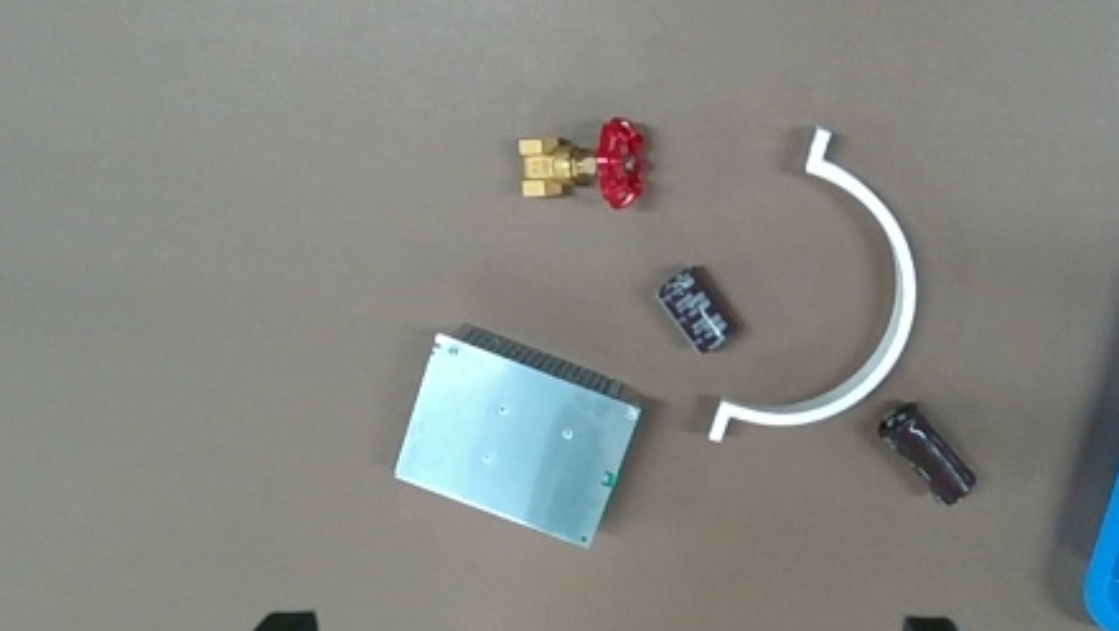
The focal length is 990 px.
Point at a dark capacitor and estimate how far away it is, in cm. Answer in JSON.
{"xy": [698, 314], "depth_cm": 58.5}
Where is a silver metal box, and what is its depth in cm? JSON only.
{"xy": [517, 441], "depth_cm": 59.8}
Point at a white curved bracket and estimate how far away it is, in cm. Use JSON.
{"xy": [906, 291], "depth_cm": 58.0}
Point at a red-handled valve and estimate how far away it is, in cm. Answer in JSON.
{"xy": [591, 166], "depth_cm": 57.8}
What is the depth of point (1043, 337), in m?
0.603
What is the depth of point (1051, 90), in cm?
57.2
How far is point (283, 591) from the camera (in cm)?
67.2
